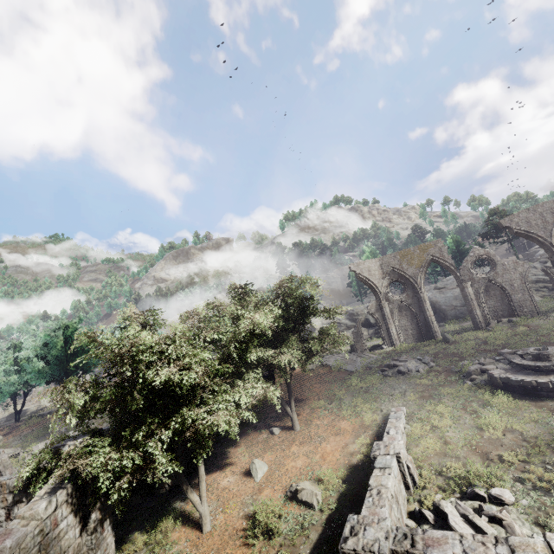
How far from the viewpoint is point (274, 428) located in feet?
60.4

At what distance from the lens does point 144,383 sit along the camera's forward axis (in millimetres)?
11109

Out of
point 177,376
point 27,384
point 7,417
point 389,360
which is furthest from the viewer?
point 7,417

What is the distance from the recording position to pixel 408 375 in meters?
21.1

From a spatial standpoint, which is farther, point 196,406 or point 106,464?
point 196,406

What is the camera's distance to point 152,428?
10625 mm

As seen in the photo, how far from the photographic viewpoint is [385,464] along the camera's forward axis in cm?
1072

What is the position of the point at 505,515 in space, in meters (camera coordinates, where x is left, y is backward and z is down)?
(-7.30, -8.86, 7.63)

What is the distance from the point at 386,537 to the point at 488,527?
3661 millimetres

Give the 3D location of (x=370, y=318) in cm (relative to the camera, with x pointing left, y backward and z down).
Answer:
(-1517, -4475, 664)

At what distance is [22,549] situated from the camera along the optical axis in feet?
25.9

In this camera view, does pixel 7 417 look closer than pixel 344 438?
No

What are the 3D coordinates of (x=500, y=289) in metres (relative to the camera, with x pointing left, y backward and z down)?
(-21.56, -26.69, 1.21)

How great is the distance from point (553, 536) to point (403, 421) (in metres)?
8.97

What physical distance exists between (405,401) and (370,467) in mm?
6195

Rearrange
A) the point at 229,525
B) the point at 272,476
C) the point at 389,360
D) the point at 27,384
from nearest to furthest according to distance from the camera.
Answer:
1. the point at 229,525
2. the point at 272,476
3. the point at 389,360
4. the point at 27,384

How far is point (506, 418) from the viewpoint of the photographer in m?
13.2

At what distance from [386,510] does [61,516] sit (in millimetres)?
10702

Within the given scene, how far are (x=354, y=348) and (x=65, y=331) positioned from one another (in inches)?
1334

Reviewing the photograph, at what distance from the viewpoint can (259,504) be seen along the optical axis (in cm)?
1275

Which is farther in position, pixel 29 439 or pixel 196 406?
pixel 29 439

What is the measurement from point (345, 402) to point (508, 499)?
11.1 metres

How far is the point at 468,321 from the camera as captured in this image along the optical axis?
34938mm
